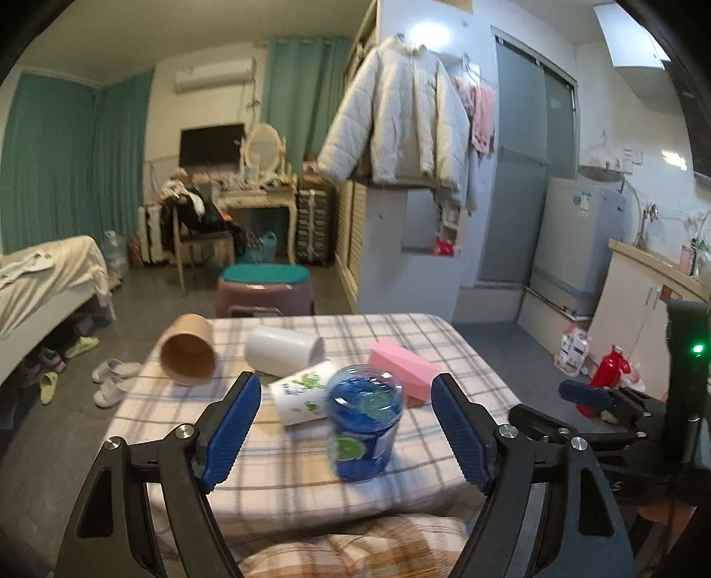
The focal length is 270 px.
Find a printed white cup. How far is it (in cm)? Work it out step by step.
Position in the image: (302, 393)
Opposite edges: (300, 370), (317, 420)
Apparent span = sqrt((317 - 300)^2 + (420 - 370)^2) = 53 px
Real span ≈ 6.1 cm
Distance = focal length * real span / apparent span = 270 * 6.1 / 53 = 31.1 cm
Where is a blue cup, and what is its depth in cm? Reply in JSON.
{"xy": [365, 422], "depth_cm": 20.6}
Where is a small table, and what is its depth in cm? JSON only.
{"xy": [449, 351], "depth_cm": 46.9}
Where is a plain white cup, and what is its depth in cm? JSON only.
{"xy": [281, 351], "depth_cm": 35.6}
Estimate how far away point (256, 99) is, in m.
2.11
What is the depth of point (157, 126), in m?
2.01
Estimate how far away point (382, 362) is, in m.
0.35
